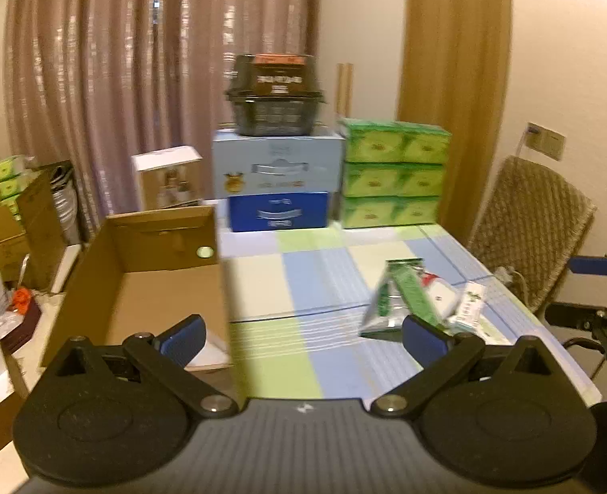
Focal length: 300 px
<question>What depth does the camera see the tabletop located at [307, 278] at?</question>
<answer>56.4 cm</answer>
<question>What depth would a depth sensor at the camera report for pixel [331, 369]?</question>
<answer>39.4 cm</answer>
<question>Distance of the box located at [155, 278] from the lens?</question>
<answer>52.4 cm</answer>
<question>Distance of pixel [350, 173] from camera < 42 cm? Write 1 for yes and 0 for no.</question>
<answer>0</answer>
<question>For this photo, is pixel [446, 381] or pixel [442, 35] closer to the camera?</question>
<answer>pixel [446, 381]</answer>
<question>Find the depth of pixel [191, 187].</question>
<answer>58.6 cm</answer>
<question>Straight-line distance, the box located at [155, 278] to the tabletop located at [307, 278]?</question>
<answer>29.5 cm</answer>
